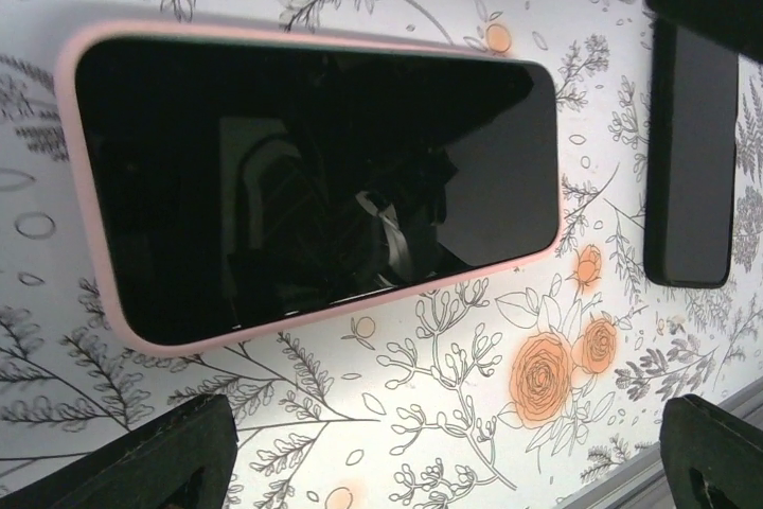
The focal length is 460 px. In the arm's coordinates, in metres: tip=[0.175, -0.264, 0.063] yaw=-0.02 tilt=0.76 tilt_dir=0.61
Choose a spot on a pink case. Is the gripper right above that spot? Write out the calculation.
Pink case: pixel (93, 34)
Going straight down, the gripper lands at: (334, 364)
Gap right in the image: about -0.059 m
Gap up in the image: about 0.081 m
Image right, in the arm's axes = (cos(yaw), sin(yaw)) = (cos(-0.02), sin(-0.02)) = (1.000, -0.020)
Image up, in the arm's axes = (-sin(yaw), cos(yaw)) = (0.020, 1.000)
Move = gap right * image right + gap up * image up = -0.059 * (1.000, -0.020) + 0.081 * (0.020, 1.000) = (-0.057, 0.082) m
Target = tip + move = (0.175, -0.264) + (-0.057, 0.082) = (0.118, -0.182) m
Distance to move = sqrt((-0.057)^2 + 0.082^2) = 0.100 m
Lined up (within 0.02 m)? 0.100 >= 0.02, so no
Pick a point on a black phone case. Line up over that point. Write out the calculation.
Black phone case: pixel (664, 76)
Going straight down, the gripper lands at: (334, 364)
Gap right in the image: about 0.179 m
Gap up in the image: about 0.122 m
Image right, in the arm's axes = (cos(yaw), sin(yaw)) = (cos(-0.02), sin(-0.02)) = (1.000, -0.020)
Image up, in the arm's axes = (-sin(yaw), cos(yaw)) = (0.020, 1.000)
Move = gap right * image right + gap up * image up = 0.179 * (1.000, -0.020) + 0.122 * (0.020, 1.000) = (0.181, 0.118) m
Target = tip + move = (0.175, -0.264) + (0.181, 0.118) = (0.356, -0.146) m
Distance to move = sqrt(0.181^2 + 0.118^2) = 0.216 m
Lined up to begin with (within 0.02 m)? 0.216 >= 0.02, so no
